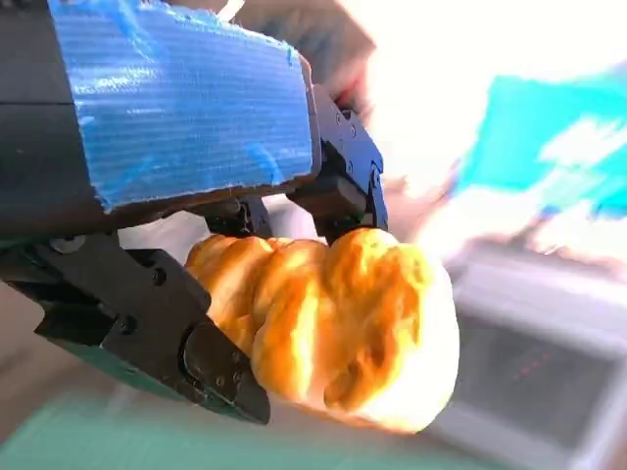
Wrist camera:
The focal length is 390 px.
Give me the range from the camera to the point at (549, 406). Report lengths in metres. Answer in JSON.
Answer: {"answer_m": 0.831}
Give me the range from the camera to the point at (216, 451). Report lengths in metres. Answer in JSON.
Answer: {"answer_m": 0.335}
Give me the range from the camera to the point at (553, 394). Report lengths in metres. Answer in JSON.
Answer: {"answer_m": 0.832}
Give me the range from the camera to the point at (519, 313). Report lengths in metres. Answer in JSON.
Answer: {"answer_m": 0.851}
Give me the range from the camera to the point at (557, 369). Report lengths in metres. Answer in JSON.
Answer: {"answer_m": 0.833}
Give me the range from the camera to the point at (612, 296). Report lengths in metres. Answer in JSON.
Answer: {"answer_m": 0.813}
